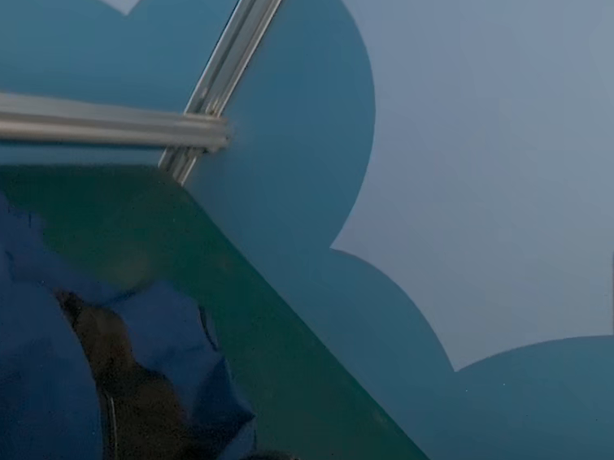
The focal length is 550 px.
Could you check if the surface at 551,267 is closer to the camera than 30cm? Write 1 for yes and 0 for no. 0
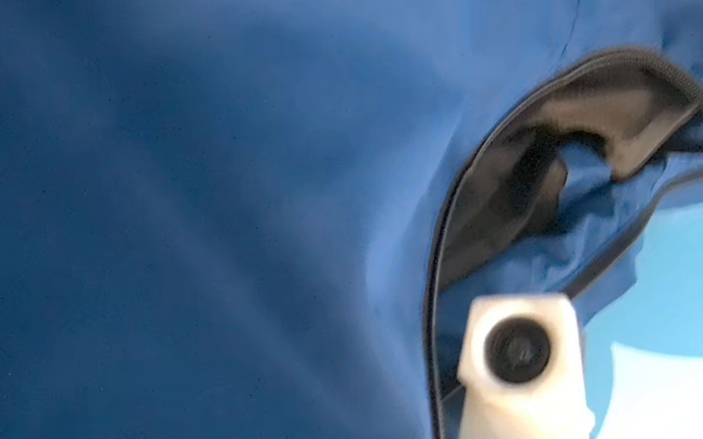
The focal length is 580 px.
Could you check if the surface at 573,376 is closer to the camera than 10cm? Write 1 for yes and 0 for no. 0
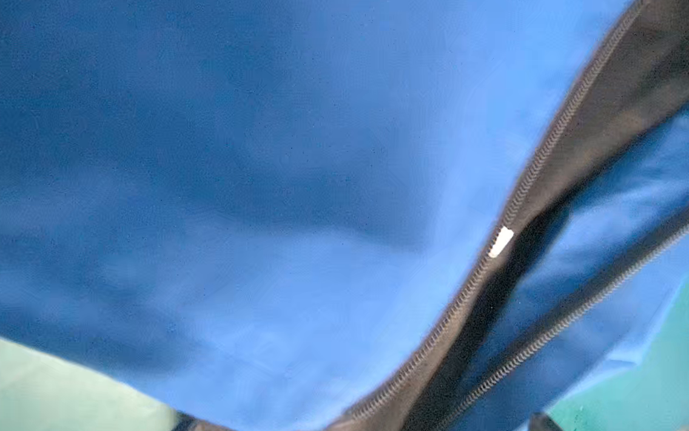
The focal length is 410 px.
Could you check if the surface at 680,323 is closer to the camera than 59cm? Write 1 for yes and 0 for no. 1
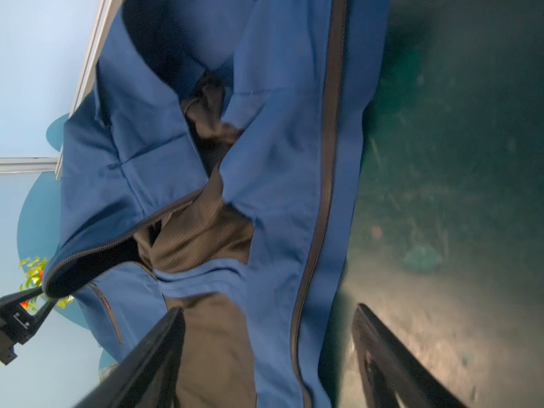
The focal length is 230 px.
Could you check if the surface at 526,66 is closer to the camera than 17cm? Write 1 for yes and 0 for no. 1
